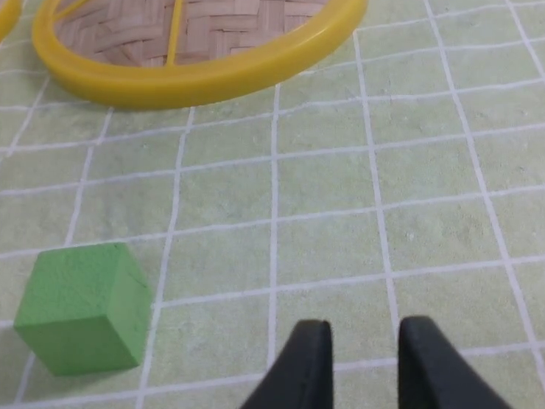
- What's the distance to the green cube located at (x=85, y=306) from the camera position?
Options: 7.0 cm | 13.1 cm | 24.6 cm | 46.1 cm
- 24.6 cm
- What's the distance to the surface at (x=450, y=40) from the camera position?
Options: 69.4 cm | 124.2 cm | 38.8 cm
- 38.8 cm
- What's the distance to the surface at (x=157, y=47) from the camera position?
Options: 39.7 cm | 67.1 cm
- 39.7 cm
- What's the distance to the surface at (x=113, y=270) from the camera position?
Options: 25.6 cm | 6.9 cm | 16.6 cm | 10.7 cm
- 25.6 cm
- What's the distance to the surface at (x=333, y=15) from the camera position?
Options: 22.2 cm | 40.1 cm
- 40.1 cm
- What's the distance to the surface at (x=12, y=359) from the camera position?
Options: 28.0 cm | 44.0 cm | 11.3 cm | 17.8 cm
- 28.0 cm
